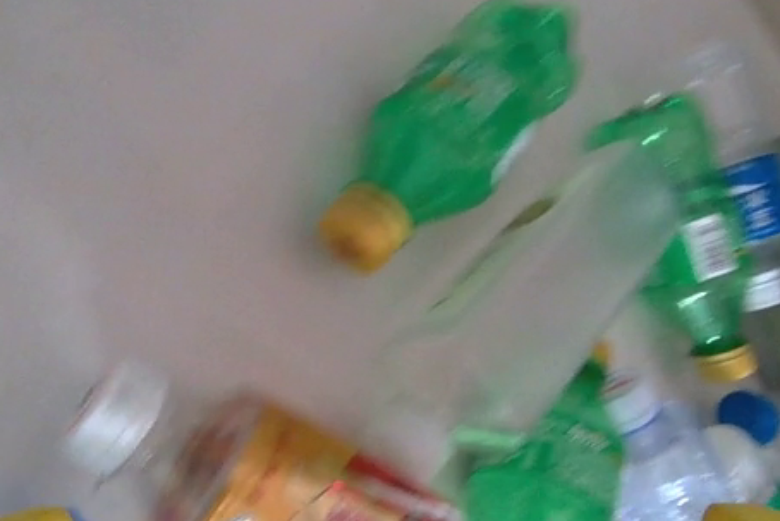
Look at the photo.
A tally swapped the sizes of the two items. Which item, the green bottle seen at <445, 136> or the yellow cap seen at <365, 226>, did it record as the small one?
the green bottle
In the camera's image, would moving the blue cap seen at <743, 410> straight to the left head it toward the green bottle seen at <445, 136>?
yes
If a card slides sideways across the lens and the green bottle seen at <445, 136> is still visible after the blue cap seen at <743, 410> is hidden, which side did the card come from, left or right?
right
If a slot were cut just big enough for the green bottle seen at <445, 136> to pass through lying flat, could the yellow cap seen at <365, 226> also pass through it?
yes
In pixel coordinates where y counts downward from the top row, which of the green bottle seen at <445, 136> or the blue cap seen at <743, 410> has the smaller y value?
the green bottle
